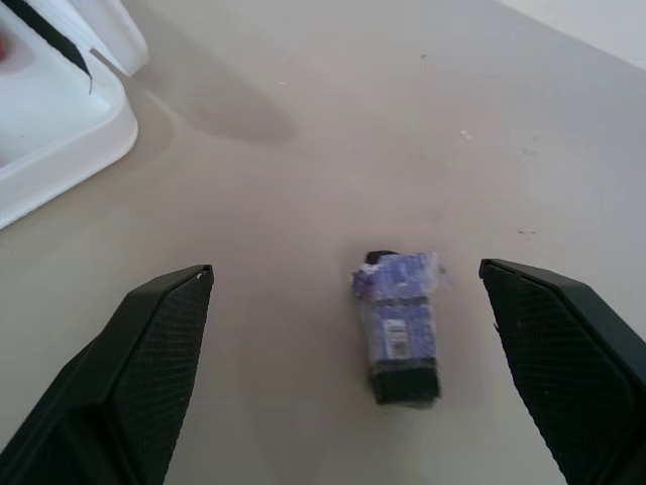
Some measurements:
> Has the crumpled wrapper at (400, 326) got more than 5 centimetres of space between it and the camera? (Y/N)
Y
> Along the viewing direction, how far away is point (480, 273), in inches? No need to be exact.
Approx. 4 inches
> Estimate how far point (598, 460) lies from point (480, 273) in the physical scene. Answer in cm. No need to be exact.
Approx. 4 centimetres
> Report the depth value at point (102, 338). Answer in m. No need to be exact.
Approx. 0.06 metres
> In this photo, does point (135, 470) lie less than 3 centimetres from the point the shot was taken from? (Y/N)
N
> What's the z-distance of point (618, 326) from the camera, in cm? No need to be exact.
Approx. 6 centimetres
